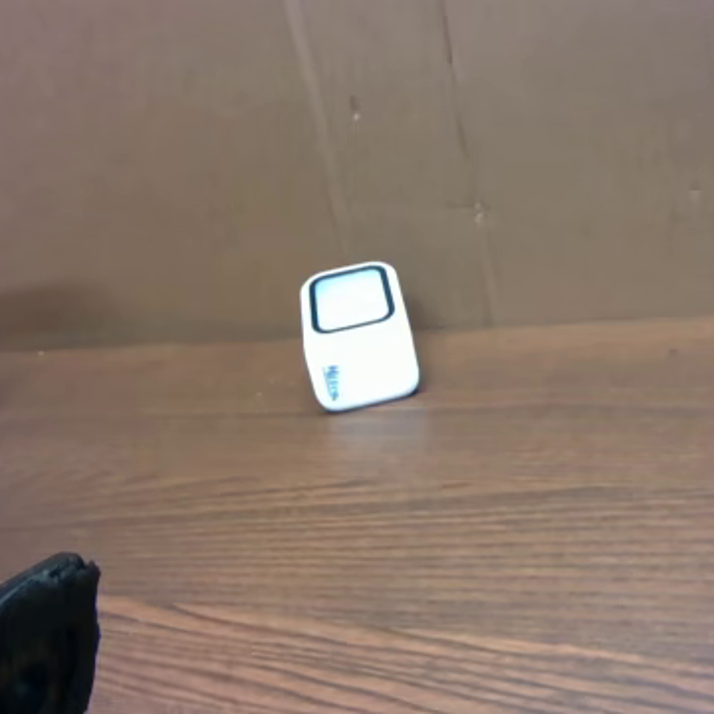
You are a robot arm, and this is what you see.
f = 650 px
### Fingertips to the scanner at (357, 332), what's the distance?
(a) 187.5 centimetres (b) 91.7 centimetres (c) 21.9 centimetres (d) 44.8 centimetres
d

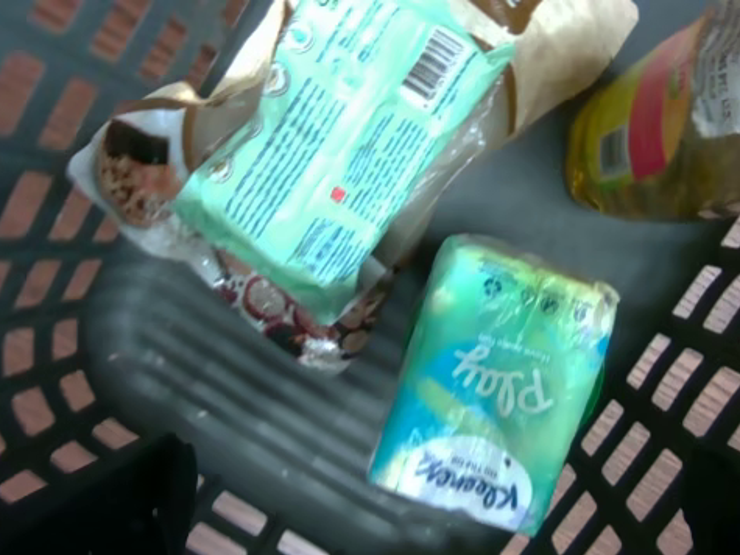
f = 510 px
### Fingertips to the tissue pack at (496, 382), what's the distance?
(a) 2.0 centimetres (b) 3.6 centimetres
b

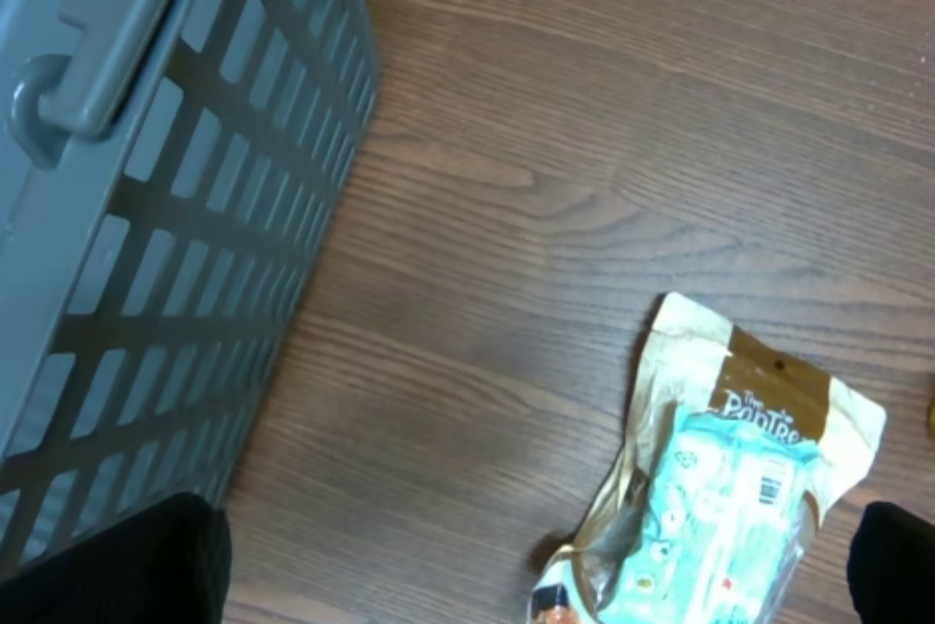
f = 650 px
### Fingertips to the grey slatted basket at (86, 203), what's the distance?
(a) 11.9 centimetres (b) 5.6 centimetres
a

